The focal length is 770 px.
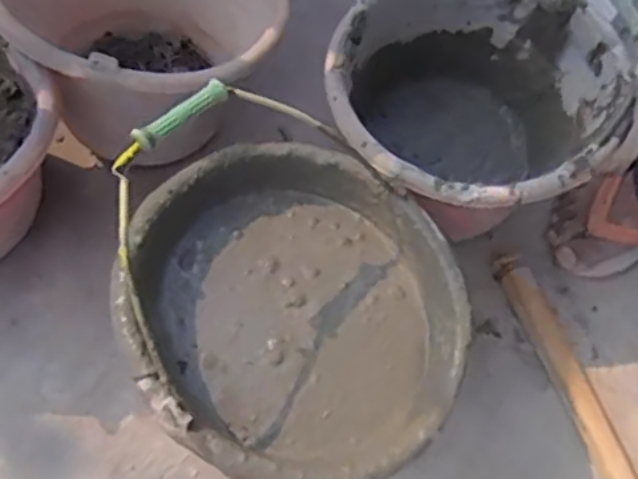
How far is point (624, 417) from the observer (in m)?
0.787

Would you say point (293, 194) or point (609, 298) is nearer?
point (293, 194)

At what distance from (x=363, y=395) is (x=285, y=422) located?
0.067 m

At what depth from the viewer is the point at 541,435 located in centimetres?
78.8

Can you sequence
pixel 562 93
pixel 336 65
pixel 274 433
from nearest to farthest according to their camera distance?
1. pixel 274 433
2. pixel 336 65
3. pixel 562 93

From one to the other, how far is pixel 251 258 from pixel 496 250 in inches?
12.55

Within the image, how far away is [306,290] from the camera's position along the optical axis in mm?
674

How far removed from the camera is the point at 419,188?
0.649 meters

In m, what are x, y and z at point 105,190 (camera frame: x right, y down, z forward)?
(-0.241, -0.055, 0.856)

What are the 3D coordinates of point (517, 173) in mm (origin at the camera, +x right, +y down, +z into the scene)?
(223, -75, 862)

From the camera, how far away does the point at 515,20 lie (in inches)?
32.17

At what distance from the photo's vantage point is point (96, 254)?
2.693ft

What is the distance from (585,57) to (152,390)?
53.2 cm

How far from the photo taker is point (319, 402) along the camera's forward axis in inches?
24.97

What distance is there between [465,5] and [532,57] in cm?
9.4

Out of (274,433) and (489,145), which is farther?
(489,145)

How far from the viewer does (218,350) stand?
0.640 meters

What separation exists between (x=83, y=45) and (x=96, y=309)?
317 mm

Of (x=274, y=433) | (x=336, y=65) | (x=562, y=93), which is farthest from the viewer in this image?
(x=562, y=93)

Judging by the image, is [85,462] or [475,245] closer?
[85,462]

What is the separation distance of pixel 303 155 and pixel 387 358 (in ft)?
0.613

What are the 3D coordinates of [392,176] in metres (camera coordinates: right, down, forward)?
(0.063, -0.054, 0.655)

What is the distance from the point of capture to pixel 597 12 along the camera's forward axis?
754 millimetres
